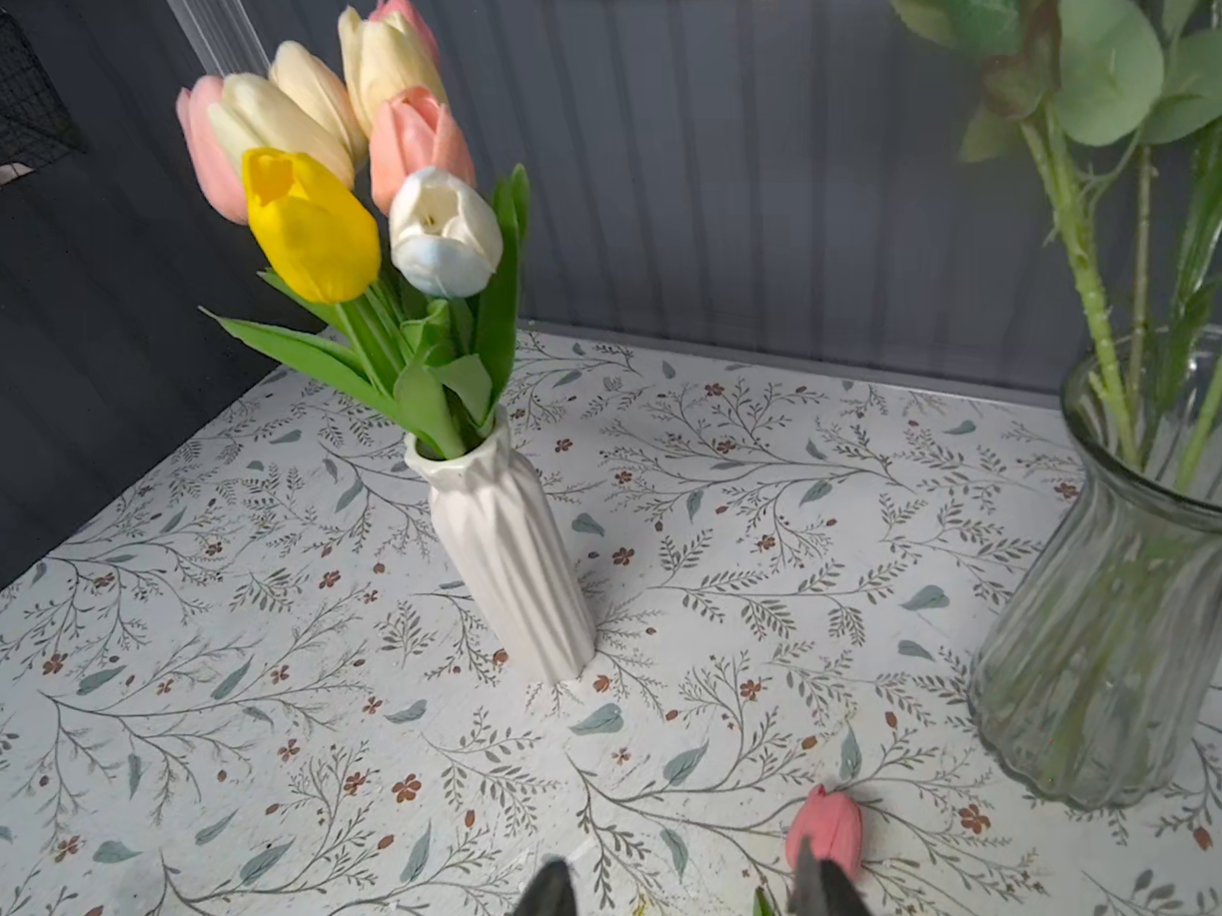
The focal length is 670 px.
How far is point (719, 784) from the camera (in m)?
0.385
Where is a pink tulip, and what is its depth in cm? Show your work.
Position in the image: (417, 133)
Edges: (371, 158), (459, 131)
Apparent span = sqrt((459 - 371)^2 + (158 - 131)^2) = 92 px
Actual span ≈ 3.0 cm
Distance from the camera = focal length * actual span / apparent span = 670 * 3.0 / 92 = 21.8 cm
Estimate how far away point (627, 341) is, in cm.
70.4
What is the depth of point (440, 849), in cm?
38.3
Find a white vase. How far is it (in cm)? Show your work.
Position in the image: (497, 528)
Edges: (458, 570), (557, 527)
Apparent span = sqrt((557 - 458)^2 + (570 - 527)^2) = 108 px
Actual span ≈ 5.5 cm
Distance from the camera = focal length * actual span / apparent span = 670 * 5.5 / 108 = 34.1 cm
